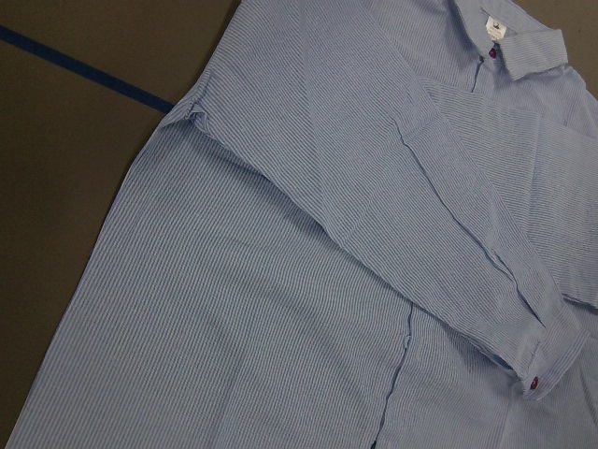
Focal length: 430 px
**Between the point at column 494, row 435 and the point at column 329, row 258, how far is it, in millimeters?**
236

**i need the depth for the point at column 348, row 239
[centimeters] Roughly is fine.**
38

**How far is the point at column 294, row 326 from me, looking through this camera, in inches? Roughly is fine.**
14

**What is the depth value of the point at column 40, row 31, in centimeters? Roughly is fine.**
31

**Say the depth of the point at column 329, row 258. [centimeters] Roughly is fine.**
37

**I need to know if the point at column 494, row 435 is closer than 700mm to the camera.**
yep

